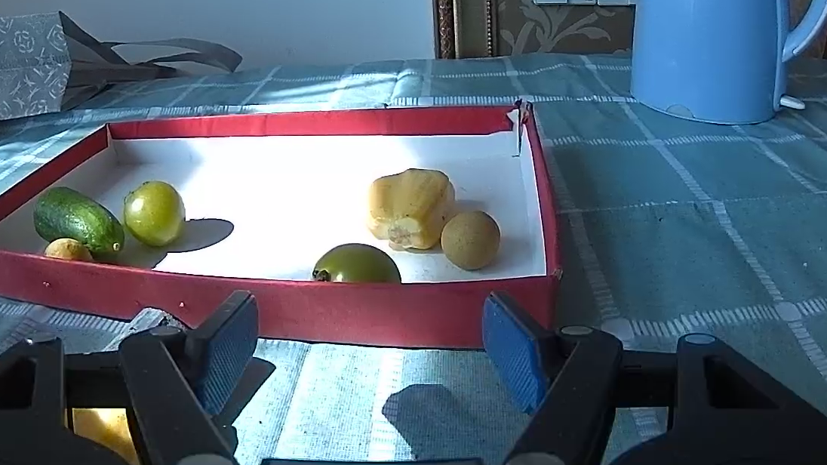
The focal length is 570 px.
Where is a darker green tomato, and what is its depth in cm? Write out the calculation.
Location: (358, 263)
Edge pixels: (317, 262), (395, 263)
Span in pixels = √((395 - 317)² + (263 - 262)²) = 78 px
True span ≈ 3.1 cm
Distance from the camera = focal length × true span / span in pixels = 570 × 3.1 / 78 = 22.7 cm
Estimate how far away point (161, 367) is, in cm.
8.0
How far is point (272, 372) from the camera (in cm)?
20.7
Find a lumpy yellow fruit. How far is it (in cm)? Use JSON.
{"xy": [408, 209], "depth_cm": 27.2}
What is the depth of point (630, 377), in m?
0.082
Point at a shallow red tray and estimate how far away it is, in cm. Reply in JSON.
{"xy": [364, 313], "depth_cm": 20.6}
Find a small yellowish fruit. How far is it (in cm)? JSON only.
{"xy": [69, 248], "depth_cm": 24.5}
